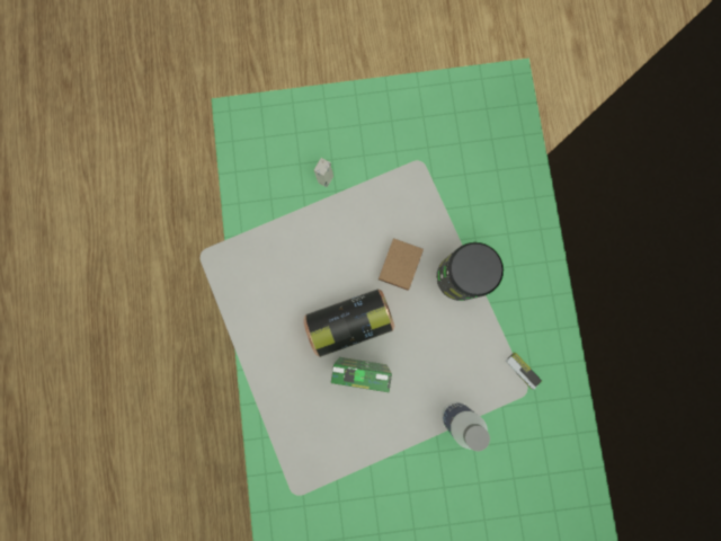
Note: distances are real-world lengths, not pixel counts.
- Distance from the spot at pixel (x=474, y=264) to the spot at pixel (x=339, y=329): 20.5 cm
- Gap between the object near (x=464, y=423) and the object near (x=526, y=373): 8.9 cm
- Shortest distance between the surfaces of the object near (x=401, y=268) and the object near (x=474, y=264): 3.1 cm
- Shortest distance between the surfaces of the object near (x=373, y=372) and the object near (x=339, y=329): 1.0 cm
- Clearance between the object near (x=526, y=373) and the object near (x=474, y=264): 10.3 cm
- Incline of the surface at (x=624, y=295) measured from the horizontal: 90°
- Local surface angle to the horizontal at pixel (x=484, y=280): 0°
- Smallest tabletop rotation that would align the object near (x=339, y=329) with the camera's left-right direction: 19°
